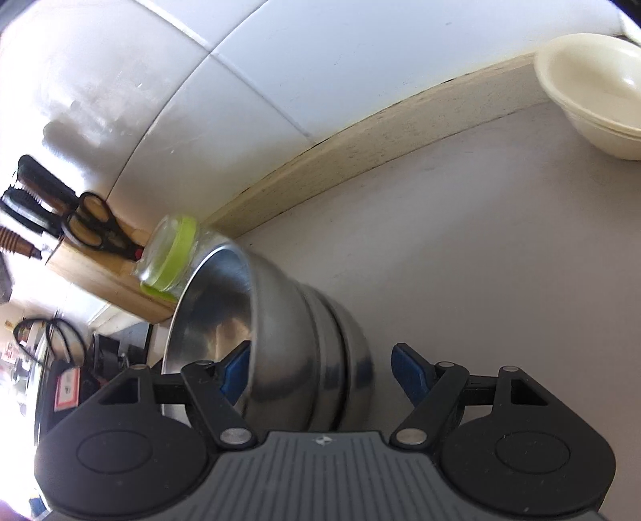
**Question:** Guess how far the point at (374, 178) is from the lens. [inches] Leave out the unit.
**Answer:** 10

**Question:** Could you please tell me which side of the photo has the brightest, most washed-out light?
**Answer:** The lower left edge is the brightest and looks washed out.

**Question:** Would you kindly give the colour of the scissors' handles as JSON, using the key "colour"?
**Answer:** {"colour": "black"}

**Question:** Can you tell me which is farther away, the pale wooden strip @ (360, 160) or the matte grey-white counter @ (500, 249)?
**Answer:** pale wooden strip

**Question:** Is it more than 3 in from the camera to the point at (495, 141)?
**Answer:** yes

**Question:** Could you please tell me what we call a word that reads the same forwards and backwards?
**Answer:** A palindrome

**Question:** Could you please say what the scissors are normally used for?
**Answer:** They are normally used for cutting things such as paper, packaging or food.

